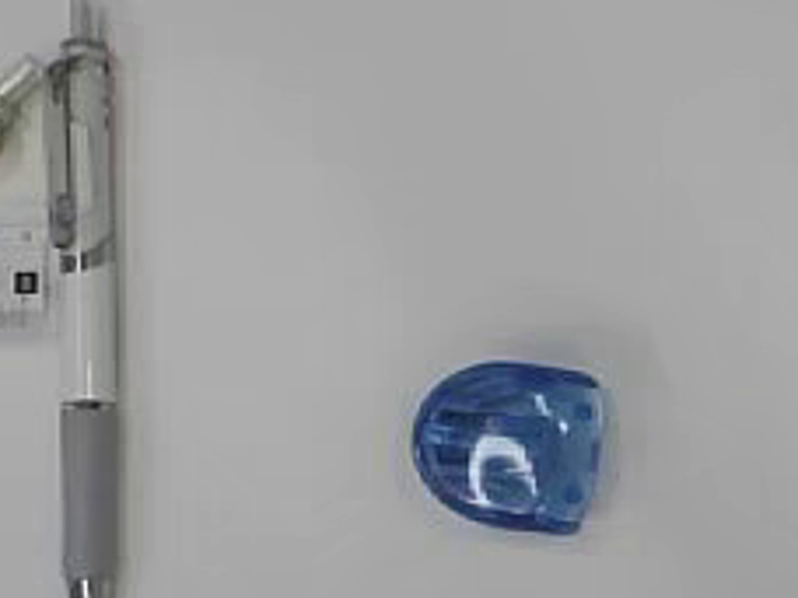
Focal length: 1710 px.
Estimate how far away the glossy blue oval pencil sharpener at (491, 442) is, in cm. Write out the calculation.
True size ≈ 4.1 cm
Edge pixels: (413, 431), (600, 458)
Size in the image = √((600 - 413)² + (458 - 431)²) = 189 px
Distance from the camera = focal length × true size / size in the image = 1710 × 4.1 / 189 = 37.1 cm
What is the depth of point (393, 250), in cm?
39.5
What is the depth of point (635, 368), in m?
0.389
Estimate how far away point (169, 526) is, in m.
0.395
